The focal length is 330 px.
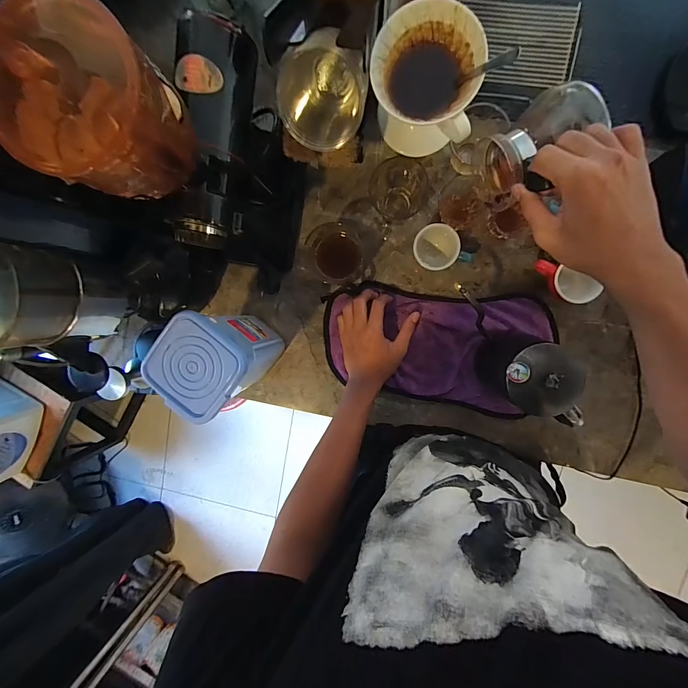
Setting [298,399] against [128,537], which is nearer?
[298,399]

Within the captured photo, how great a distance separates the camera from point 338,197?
1.721 ft

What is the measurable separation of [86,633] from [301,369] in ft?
5.882

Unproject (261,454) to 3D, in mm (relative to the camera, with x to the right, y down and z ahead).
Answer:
(-401, 537, 1622)

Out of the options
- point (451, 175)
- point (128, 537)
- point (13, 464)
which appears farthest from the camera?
point (128, 537)

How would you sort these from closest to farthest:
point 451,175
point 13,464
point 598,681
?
point 598,681 < point 451,175 < point 13,464

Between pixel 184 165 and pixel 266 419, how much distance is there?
140.9cm

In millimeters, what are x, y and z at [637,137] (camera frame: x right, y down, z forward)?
(238, -168, 266)

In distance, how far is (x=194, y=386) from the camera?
388 millimetres

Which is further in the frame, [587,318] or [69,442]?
[69,442]

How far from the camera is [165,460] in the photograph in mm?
1636

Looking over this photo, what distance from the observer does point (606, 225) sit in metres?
0.261

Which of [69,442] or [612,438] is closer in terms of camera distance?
[612,438]

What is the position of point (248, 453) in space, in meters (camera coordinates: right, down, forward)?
(-0.470, 0.537, 1.632)

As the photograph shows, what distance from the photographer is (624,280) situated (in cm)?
27.3

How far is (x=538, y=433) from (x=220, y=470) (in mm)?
1532

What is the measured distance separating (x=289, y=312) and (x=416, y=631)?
449 millimetres

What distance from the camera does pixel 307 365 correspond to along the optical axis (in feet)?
1.850

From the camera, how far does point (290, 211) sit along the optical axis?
0.510m

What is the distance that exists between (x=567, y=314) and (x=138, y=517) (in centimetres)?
170.1

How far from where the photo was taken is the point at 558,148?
276 millimetres

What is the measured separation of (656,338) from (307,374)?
441mm

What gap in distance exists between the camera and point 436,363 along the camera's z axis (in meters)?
0.528
